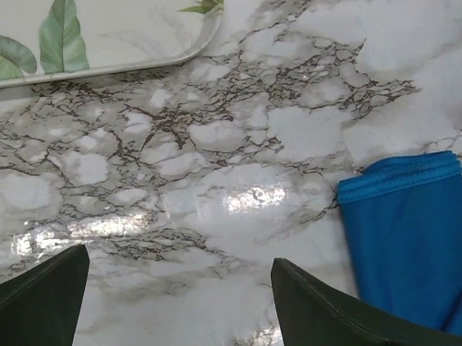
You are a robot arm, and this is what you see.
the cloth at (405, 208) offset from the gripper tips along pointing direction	86 mm.
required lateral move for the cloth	Right.
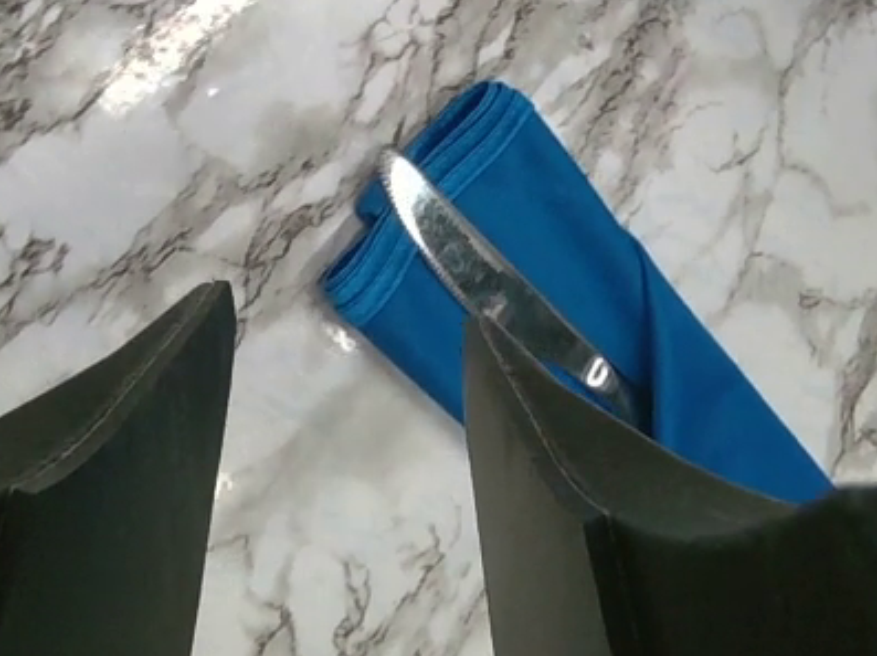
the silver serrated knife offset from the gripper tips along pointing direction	86 mm.
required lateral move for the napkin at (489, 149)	Right.
